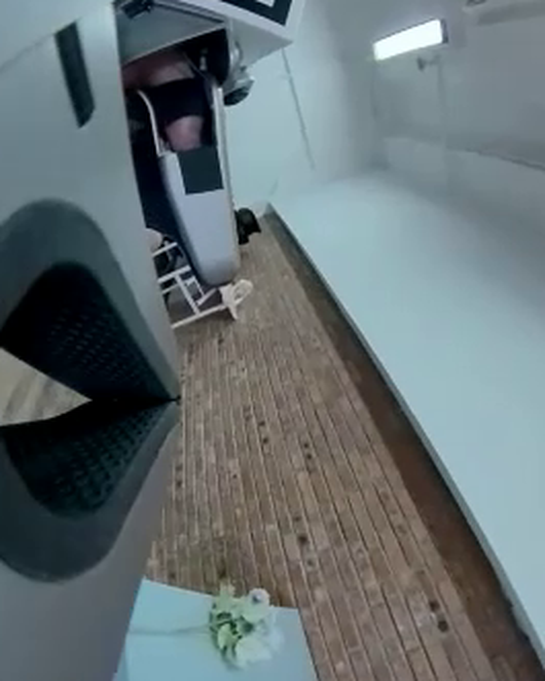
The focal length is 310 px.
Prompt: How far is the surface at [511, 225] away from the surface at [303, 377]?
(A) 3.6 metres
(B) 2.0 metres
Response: B

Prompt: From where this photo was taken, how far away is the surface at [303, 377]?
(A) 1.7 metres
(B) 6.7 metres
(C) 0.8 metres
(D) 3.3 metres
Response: A

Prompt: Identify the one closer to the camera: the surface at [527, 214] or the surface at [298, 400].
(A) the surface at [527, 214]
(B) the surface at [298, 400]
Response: B

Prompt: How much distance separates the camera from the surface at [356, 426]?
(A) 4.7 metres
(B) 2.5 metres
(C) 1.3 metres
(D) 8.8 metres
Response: C

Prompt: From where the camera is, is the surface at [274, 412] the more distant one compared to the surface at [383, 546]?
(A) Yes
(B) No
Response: A

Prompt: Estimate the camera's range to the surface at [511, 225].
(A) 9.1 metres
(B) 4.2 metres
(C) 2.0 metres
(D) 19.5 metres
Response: C

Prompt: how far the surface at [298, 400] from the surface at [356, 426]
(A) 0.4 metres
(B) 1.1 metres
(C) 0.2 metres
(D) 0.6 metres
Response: A

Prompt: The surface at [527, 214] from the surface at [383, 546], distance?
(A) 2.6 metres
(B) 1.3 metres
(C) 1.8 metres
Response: A

